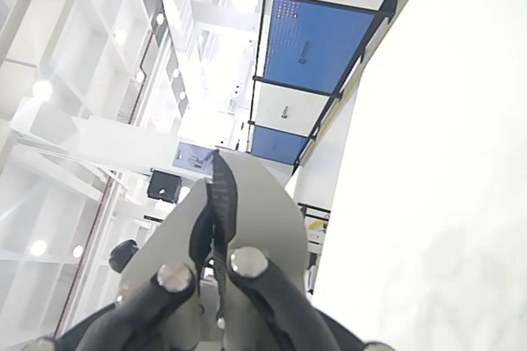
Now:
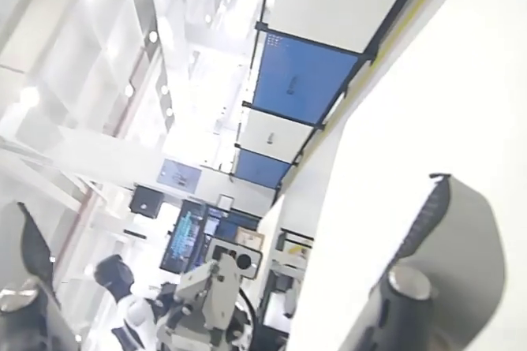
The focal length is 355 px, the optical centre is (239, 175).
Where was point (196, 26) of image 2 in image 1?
[202, 4]
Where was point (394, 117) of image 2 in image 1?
[416, 43]
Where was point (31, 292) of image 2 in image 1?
moved
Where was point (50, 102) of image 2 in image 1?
[62, 94]
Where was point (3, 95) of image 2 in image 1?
[16, 90]
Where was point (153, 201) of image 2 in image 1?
[171, 185]
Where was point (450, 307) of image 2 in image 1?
moved
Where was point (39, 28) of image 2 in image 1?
[44, 18]
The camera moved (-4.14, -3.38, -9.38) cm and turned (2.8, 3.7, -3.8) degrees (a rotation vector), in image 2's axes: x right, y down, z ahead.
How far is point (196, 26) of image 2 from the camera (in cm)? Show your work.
In image 1: (202, 4)
Lens distortion: small
With the camera's turn undone = (202, 4) rotated by (-2.8, -3.7, 3.8) degrees = (190, 21)
Shift in x = 190 − 196 = -6 px, too small to triangulate
Depth ≈ 565.3 cm
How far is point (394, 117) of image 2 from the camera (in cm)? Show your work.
In image 1: (416, 43)
Lens distortion: small
With the camera's turn undone = (416, 43) rotated by (-2.8, -3.7, 3.8) degrees = (393, 77)
Shift in y = 77 − 117 = -40 px
Pixels from centre = 77 − 175 = -98 px
Depth = (focal length × move down − pixels from centre × move ahead) / shift = (355 × (-3.38) − (-98) × (-9.38)) / (-40) = (-1199.9 − 919.24) / (-40) = -2119.14 / (-40) = 53.0 cm
